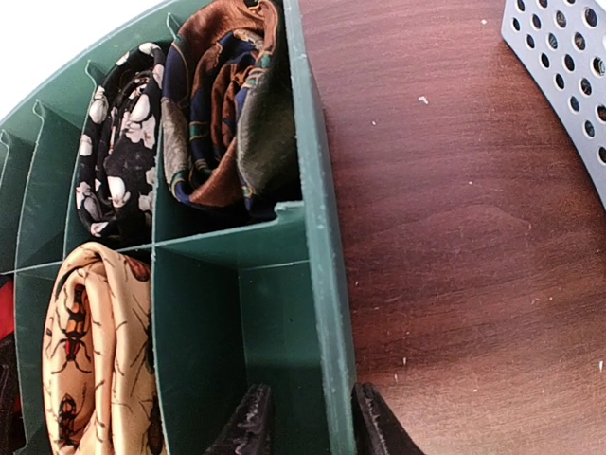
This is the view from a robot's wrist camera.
### The point at (194, 402) — depth (mm)? A rough figure will do. Reply in plain English.
The point at (194, 402) appears at a camera distance of 105 millimetres.

### What distance separates the point at (69, 436) from the camera (mm)? A rough figure will do. Reply in plain English.
The range from the camera to the point at (69, 436) is 78 millimetres.

### Depth check: is the point at (290, 227) in front of the point at (477, 168) from the camera's point of view? Answer yes or no.
Yes.

### Could you estimate how far the point at (497, 326) is from the camera (mm)? A rough figure will do. Reply in plain English.
Measured from the camera, the point at (497, 326) is 126 millimetres away.

